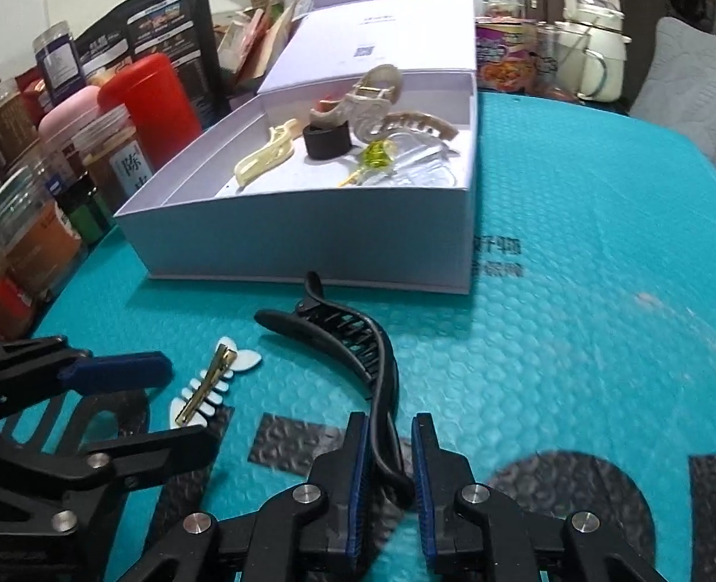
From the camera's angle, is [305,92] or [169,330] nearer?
[169,330]

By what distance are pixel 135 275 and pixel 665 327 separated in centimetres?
35.0

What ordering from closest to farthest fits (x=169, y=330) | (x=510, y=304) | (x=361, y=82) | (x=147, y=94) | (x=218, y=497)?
(x=218, y=497) → (x=510, y=304) → (x=169, y=330) → (x=361, y=82) → (x=147, y=94)

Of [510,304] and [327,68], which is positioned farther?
[327,68]

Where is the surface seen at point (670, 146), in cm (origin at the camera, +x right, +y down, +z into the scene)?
(30.3, -15.7, 23.8)

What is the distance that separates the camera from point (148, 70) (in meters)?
0.301

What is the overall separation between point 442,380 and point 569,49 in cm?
43.8

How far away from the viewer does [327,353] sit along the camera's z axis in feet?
0.519

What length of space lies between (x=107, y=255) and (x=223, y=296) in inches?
7.40

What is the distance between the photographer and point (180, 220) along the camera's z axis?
0.610 ft

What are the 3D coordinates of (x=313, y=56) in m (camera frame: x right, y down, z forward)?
(-0.054, -0.260, 0.337)

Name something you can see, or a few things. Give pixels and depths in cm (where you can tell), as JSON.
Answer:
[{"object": "white kettle", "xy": [592, 46]}, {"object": "long black hair clip", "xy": [348, 347], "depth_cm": 15.0}, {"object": "red canister", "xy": [155, 104], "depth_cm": 32.5}, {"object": "box", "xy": [310, 245], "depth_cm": 17.5}]

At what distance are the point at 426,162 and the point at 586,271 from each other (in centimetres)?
13.8

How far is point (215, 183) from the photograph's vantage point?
11.67 inches

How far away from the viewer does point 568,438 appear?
4.38 inches

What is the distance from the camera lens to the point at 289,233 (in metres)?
0.173

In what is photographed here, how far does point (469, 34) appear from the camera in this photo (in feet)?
0.954

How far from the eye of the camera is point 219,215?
176mm
